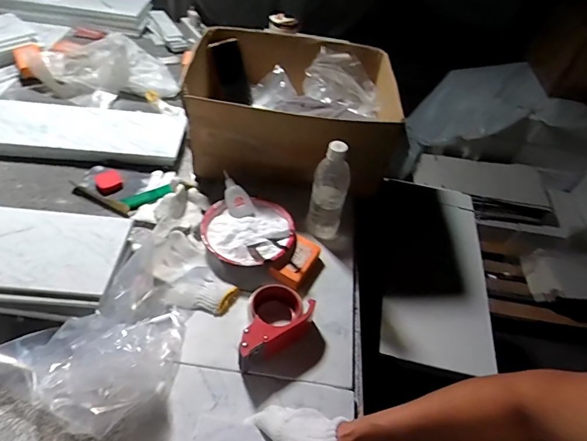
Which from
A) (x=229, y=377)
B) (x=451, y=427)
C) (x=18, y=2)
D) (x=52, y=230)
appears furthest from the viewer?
(x=18, y=2)

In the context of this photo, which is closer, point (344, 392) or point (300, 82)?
point (344, 392)

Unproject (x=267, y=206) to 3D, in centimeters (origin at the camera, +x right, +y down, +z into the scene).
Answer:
(-5.1, -2.8, 78.1)

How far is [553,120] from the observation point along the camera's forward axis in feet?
4.74

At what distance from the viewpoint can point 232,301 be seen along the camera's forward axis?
686 millimetres

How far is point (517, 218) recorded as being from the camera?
1.54m

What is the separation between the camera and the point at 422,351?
2.568 ft

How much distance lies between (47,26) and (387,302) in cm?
134.9

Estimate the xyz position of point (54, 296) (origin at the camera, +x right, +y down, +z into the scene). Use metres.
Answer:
(-0.360, 0.114, 0.600)

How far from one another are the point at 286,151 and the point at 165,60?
0.64 m

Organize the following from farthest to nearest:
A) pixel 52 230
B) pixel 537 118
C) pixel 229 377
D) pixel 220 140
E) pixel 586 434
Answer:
pixel 537 118 → pixel 220 140 → pixel 52 230 → pixel 229 377 → pixel 586 434

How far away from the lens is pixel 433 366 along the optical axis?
0.77m

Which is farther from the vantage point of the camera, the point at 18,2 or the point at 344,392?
the point at 18,2

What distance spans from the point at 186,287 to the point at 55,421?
25.6cm

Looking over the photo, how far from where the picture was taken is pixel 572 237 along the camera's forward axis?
1.51m

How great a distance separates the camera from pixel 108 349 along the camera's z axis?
0.50 meters

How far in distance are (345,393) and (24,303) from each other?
503 millimetres

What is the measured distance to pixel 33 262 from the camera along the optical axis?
2.048ft

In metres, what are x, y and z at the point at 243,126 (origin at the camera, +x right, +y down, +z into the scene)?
(-0.096, -0.180, 0.762)

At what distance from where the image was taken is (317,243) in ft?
2.54

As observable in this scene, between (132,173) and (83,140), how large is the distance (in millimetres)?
139

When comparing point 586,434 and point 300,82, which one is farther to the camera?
point 300,82

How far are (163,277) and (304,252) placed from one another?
0.26 metres
